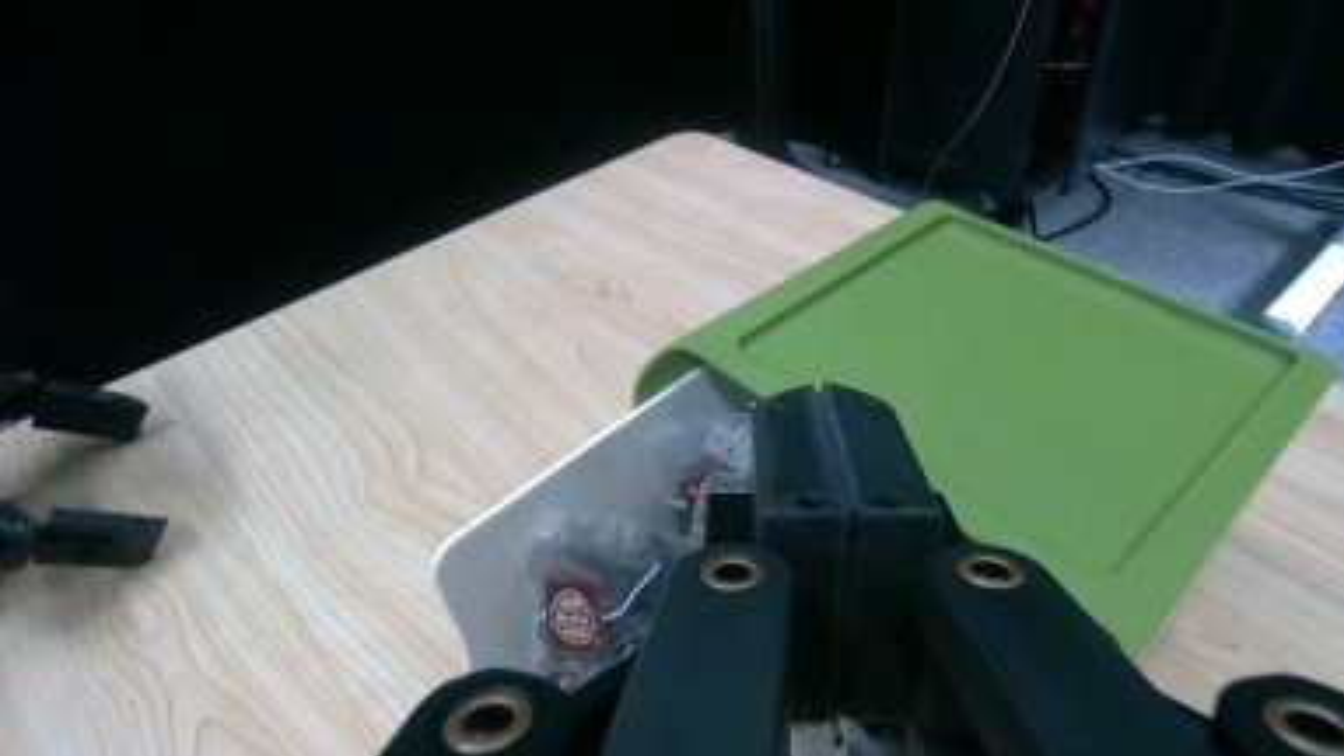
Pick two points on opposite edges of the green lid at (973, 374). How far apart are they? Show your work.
True size ≈ 13.5 cm
Endpoints: (792, 280), (1236, 510)
Apparent size = √((1236 - 792)² + (510 - 280)²) = 500 px
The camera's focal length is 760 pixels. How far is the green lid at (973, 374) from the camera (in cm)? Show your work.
Depth = focal length · true size / apparent size = 760 · 13.5 / 500 = 20.5 cm
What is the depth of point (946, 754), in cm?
7.2
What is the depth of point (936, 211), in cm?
27.2
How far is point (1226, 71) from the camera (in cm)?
172.0
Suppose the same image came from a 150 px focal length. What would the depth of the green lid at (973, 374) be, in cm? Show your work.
Depth = focal length · true size / apparent size = 150 · 13.5 / 500 = 4.0 cm
